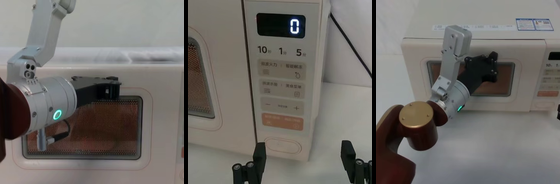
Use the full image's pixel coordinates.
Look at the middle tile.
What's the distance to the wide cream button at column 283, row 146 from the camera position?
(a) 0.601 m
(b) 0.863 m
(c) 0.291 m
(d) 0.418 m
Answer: c
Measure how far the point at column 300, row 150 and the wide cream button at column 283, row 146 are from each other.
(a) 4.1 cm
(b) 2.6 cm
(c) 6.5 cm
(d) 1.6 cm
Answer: b
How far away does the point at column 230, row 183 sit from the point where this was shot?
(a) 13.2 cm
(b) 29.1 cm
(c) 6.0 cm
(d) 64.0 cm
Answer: b
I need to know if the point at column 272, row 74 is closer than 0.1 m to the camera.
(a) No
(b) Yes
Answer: a
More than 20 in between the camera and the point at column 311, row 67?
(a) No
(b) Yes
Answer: a
